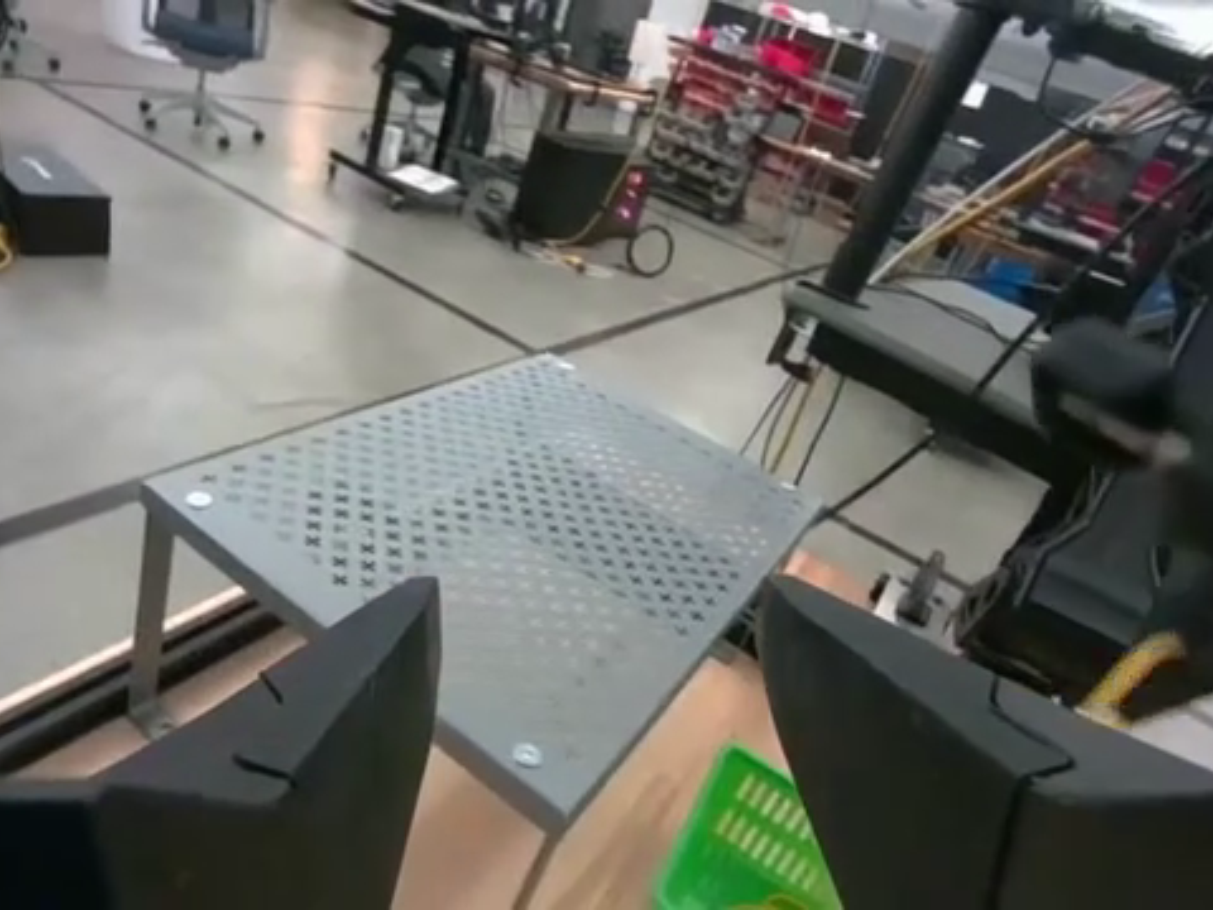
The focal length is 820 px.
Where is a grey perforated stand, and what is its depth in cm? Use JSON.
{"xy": [511, 484], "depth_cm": 40.6}
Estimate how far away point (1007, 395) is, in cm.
80.4
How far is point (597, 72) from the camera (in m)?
4.616
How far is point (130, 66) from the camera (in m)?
4.921
